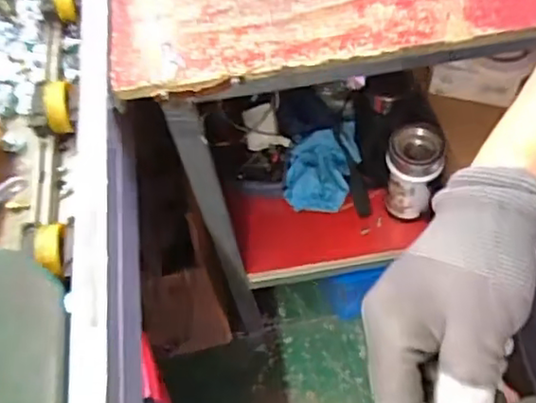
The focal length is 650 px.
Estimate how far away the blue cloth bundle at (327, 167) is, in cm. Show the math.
Opposite edges: (323, 129), (323, 212)
Real size ≈ 13.5 cm
Apparent size = 212 - 129 = 83 px
Depth = focal length × real size / apparent size = 650 × 13.5 / 83 = 105.7 cm
